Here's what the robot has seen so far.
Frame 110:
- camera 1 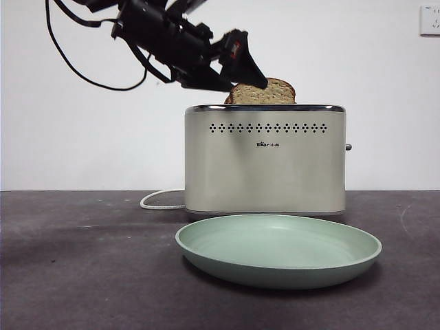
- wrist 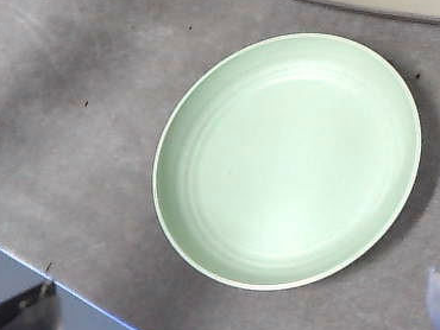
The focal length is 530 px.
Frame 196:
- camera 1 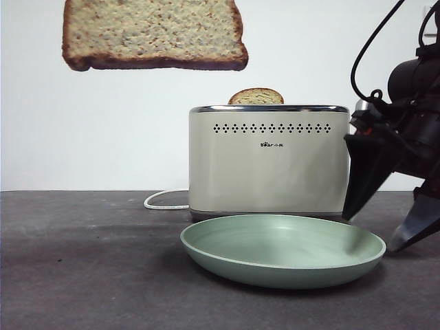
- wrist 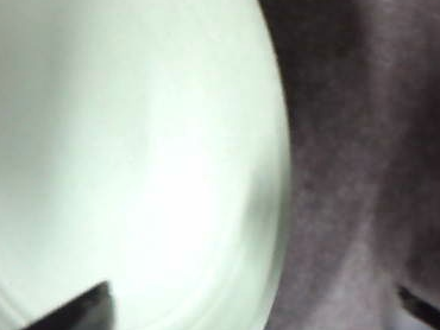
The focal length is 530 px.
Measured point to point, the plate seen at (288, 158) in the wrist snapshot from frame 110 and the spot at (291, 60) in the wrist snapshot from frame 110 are 8 cm apart.
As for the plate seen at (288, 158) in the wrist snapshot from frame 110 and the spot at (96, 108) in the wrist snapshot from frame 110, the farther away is the spot at (96, 108) in the wrist snapshot from frame 110.
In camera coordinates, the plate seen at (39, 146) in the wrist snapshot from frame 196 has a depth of 20 cm.
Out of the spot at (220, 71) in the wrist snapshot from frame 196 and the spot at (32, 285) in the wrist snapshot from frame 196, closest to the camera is the spot at (220, 71) in the wrist snapshot from frame 196.
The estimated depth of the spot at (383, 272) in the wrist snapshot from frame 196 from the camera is 14 cm.
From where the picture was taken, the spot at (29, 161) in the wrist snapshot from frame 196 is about 20 cm away.
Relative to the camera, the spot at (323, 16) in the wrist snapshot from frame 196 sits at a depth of 14 cm.
